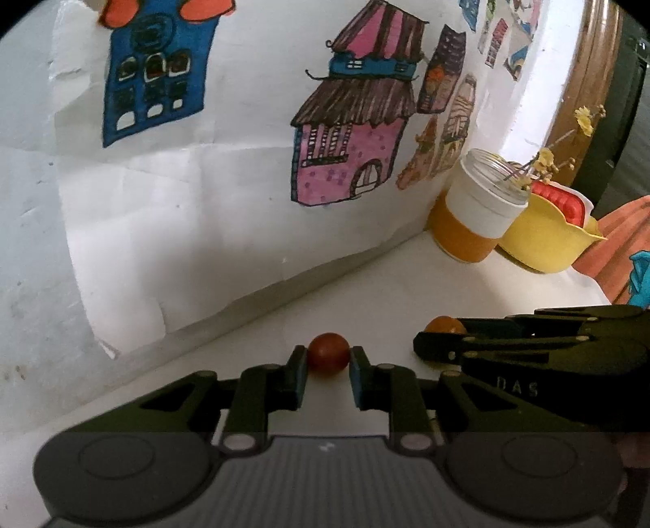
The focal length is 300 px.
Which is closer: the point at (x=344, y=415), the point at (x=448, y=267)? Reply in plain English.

Comparing the point at (x=344, y=415) with the point at (x=448, y=267), the nearer to the camera is the point at (x=344, y=415).

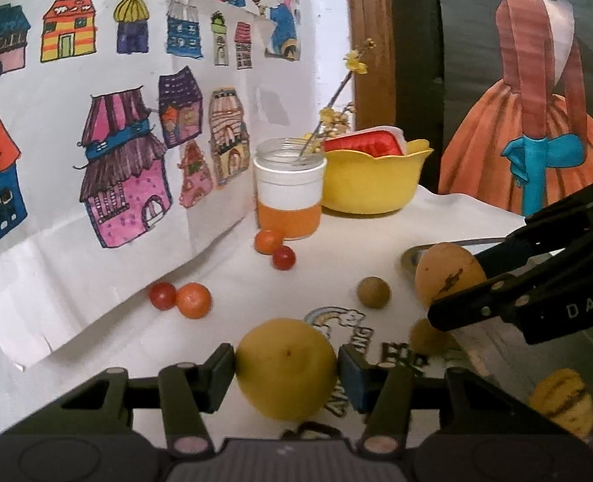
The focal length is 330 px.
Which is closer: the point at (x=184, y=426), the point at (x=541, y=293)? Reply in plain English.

Comparing the point at (x=184, y=426) with the point at (x=541, y=293), the nearer to the camera is the point at (x=184, y=426).

